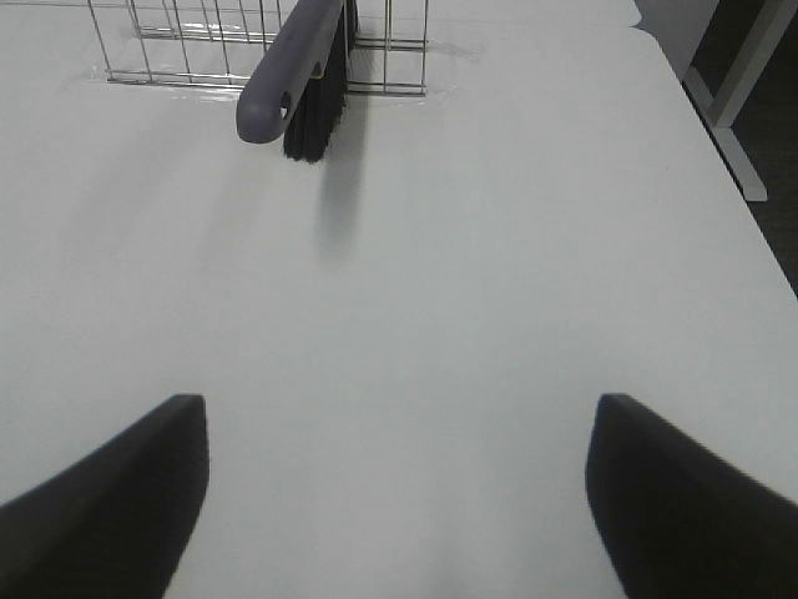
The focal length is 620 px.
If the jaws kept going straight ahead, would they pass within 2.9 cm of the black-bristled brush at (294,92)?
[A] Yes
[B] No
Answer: B
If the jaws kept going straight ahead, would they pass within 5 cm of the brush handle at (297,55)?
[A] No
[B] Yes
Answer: A
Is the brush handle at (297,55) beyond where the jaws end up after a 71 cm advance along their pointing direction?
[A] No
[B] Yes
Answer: A
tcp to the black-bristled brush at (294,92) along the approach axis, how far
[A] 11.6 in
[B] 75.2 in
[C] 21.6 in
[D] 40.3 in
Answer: A
